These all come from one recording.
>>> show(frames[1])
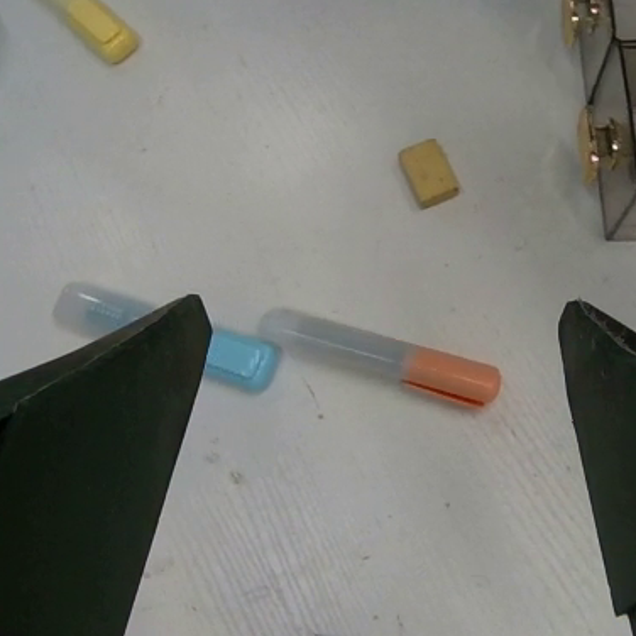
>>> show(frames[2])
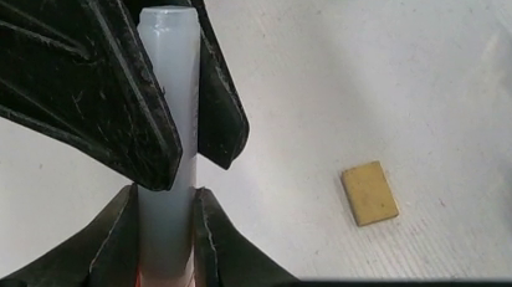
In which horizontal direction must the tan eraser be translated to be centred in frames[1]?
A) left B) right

A

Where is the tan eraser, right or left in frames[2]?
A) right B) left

A

